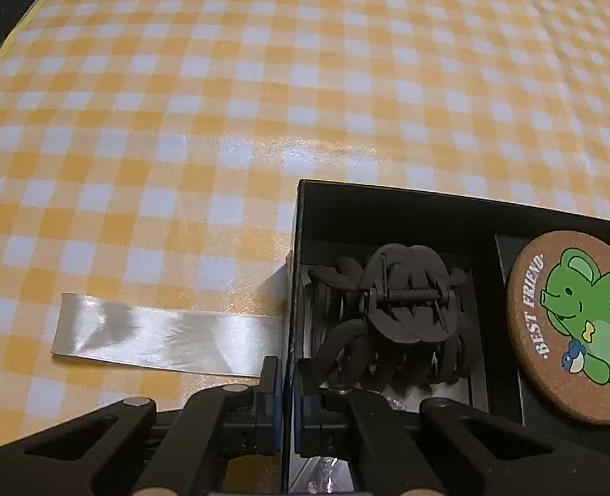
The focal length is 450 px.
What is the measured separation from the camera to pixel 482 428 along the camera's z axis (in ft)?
0.256

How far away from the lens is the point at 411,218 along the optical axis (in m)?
0.205

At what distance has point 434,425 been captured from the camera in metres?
0.083

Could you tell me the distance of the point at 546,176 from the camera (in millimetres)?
299

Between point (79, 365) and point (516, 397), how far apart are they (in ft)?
0.669

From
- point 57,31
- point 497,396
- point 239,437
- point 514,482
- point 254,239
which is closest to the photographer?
point 514,482

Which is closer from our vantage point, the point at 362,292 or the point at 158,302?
the point at 362,292

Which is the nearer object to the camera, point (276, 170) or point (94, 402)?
point (94, 402)

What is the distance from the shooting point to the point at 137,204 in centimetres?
24.7

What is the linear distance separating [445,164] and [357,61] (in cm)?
10.7

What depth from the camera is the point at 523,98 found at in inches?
13.09

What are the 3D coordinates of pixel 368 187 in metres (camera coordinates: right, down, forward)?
(0.027, -0.025, 0.190)

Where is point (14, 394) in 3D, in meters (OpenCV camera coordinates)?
(-0.147, 0.074, 0.186)

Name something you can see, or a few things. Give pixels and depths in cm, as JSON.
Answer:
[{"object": "satin ribbon", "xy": [162, 334], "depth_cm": 21.3}, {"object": "black box", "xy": [416, 197], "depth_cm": 19.4}, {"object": "cork coaster", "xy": [587, 326], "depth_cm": 17.6}]

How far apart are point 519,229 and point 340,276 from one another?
0.093m

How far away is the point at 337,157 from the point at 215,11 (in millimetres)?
178

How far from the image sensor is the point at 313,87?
0.305 m

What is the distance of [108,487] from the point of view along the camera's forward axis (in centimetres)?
6.3
